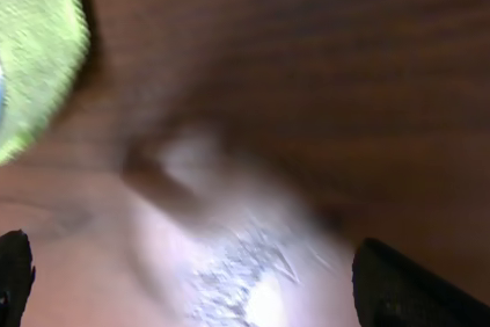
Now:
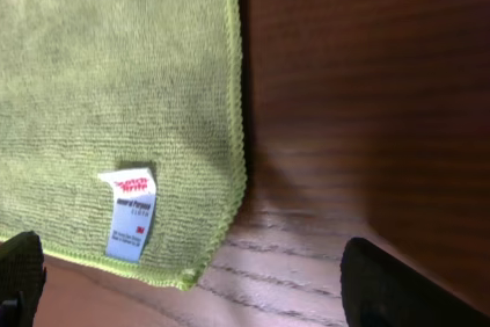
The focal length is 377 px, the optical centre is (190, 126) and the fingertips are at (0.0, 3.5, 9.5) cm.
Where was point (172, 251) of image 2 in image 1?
[16, 124]
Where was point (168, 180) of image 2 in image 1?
[10, 55]
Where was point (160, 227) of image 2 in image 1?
[8, 108]
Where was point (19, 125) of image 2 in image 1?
out of view
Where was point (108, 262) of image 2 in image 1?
out of view
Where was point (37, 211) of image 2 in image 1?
out of view
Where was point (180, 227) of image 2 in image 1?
[26, 101]
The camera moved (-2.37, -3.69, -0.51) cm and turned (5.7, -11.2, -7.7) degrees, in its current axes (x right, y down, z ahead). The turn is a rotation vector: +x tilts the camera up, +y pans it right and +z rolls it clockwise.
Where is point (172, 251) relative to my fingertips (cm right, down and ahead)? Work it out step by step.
Same point in image 1: (16, 124)
Lens distortion: small
Corrected for the turn = (16, 124) rotated by (-5.7, 11.2, 7.7) degrees = (98, 143)
Disparity in y = 143 - 251 = -108 px
Pixels from centre = 143 - 126 = 17 px
Depth = (focal length * move down - pixels from centre * move ahead) / disparity = (377 * (-3.69) - 17 * (-0.51)) / (-108) = (-1391.13 - (-8.67)) / (-108) = -1382.46 / (-108) = 12.8 cm
Right of the camera = (x - centre x) * depth / focal length = (172 - 190) * 12.8 / 377 = -0.6 cm
Down from the camera = (y - centre y) * depth / focal length = (251 - 126) * 12.8 / 377 = 4.2 cm
From the fingertips = (right, down, depth) - fingertips = (-0.6, 4.2, 12.8) - (0.0, 3.5, 9.5) = (-0.6, 0.7, 3.3) cm
Between the fingers? no
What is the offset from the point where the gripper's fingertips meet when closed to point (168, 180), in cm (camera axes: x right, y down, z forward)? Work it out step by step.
Same point in image 1: (10, 55)
Lens distortion: small
Corrected for the turn = (10, 55) rotated by (-5.7, 11.2, 7.7) degrees = (103, 80)
Disparity in y = 80 - 180 = -100 px
Pixels from centre = 80 - 126 = -46 px
Depth = (focal length * move down - pixels from centre * move ahead) / disparity = (377 * (-3.69) - (-46) * (-0.51)) / (-100) = (-1391.13 - 23.46) / (-100) = -1414.59 / (-100) = 14.1 cm
Right of the camera = (x - centre x) * depth / focal length = (168 - 190) * 14.1 / 377 = -0.8 cm
Down from the camera = (y - centre y) * depth / focal length = (180 - 126) * 14.1 / 377 = 2.0 cm
From the fingertips = (right, down, depth) - fingertips = (-0.8, 2.0, 14.1) - (0.0, 3.5, 9.5) = (-0.8, -1.5, 4.6) cm
Between the fingers? no
